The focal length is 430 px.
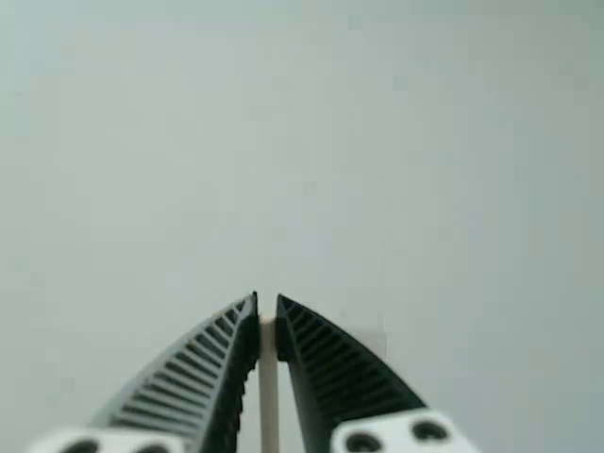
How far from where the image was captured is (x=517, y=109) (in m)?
0.540

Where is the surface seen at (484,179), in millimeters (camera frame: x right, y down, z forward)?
(233, -51, 522)

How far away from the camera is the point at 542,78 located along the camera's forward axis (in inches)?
21.53

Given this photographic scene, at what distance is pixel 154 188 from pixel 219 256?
0.110 metres

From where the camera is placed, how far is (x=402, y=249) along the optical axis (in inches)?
19.71

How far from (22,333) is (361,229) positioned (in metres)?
0.385

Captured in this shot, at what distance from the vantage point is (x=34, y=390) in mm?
445

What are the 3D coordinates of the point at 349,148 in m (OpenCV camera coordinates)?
(0.069, -0.089, 0.520)

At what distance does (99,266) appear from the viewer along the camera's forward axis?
18.66 inches

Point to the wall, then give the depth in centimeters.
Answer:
[302,141], 51.8 centimeters

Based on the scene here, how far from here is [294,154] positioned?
20.27 inches

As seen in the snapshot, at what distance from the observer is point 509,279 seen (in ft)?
1.643

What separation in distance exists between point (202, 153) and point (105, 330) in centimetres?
22.3

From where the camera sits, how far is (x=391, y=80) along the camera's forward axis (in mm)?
538

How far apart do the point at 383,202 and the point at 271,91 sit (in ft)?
0.632
